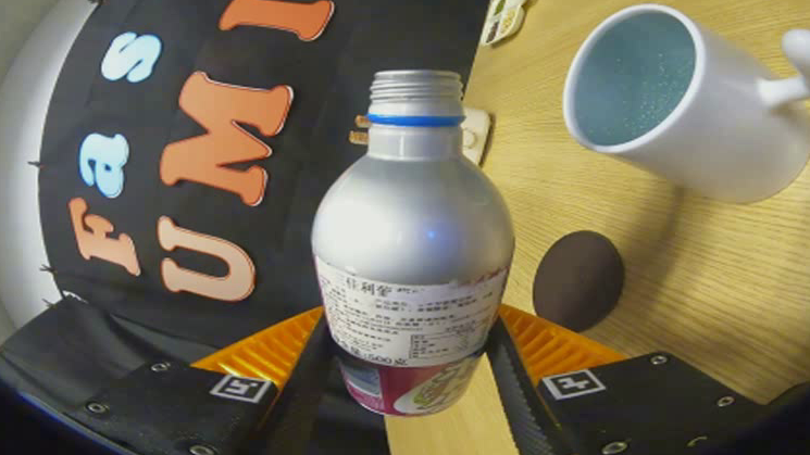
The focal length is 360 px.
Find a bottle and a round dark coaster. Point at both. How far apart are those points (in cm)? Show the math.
Bottle: pixel (414, 228), depth ≈ 9.2 cm
Round dark coaster: pixel (578, 280), depth ≈ 24.5 cm
Offset in the image plane ≈ 15.7 cm
Depth offset = 24.5 − 9.2 = 15.3 cm
Distance = √(offset in the image plane² + depth offset²) = √(15.7² + 15.3²) = 21.9 cm
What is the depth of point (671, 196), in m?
0.18
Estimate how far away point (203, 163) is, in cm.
85.5
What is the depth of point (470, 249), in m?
0.09
